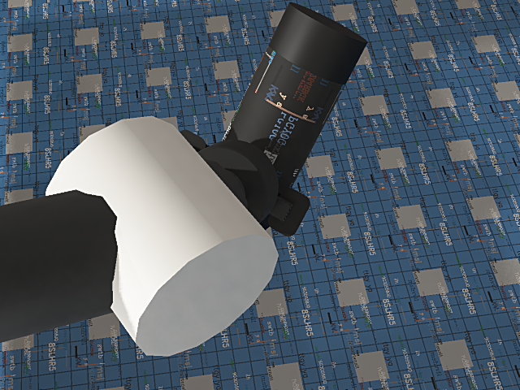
Query: Check whether the distance from the camera to the point at (312,332) exceeds 1 metre.
Result: Yes
Query: Please report the distance between the lens and the point at (41,249).
Result: 0.52 metres
Query: For the point at (148,334) and the point at (41,93), which is farther from the camera?
Result: The point at (41,93)
Query: How far is it from the point at (306,184) over to the point at (34,58)?
Result: 0.81 metres
Query: Estimate the camera's range to the point at (34,58).
Result: 2.29 metres
Query: the depth at the point at (92,322)?
Result: 1.83 metres
Query: Distance between the point at (41,249) and the point at (312,332) please
Result: 1.35 metres
Query: The point at (306,184) is less than 0.8 metres from camera, true?
Result: No
